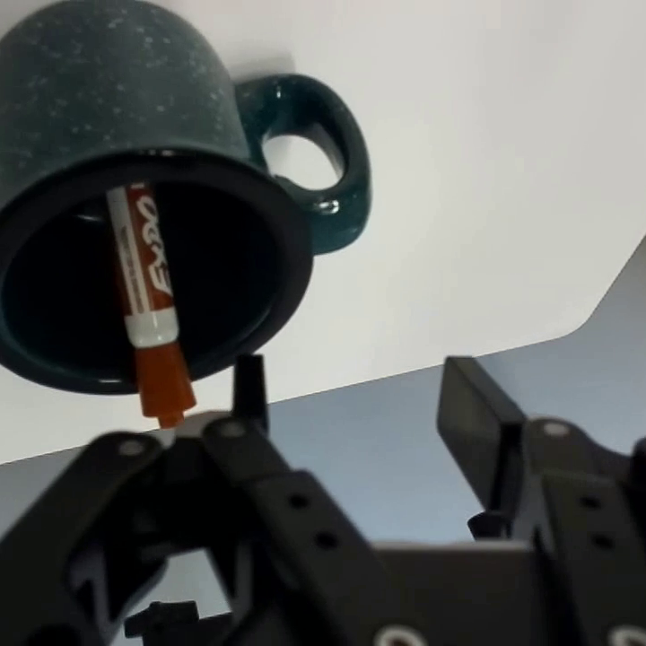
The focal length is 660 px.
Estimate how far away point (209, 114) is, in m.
0.180
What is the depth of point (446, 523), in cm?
109.4
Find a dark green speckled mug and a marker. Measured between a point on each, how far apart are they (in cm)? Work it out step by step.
Dark green speckled mug: at (101, 98), depth ≈ 17.2 cm
Marker: at (142, 278), depth ≈ 20.8 cm
Difference across the image ≈ 4.5 cm
Depth difference = 20.8 − 17.2 = 3.6 cm
Total distance = √(difference across the image² + depth difference²) = √(4.5² + 3.6²) = 5.8 cm
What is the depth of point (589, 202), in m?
0.360
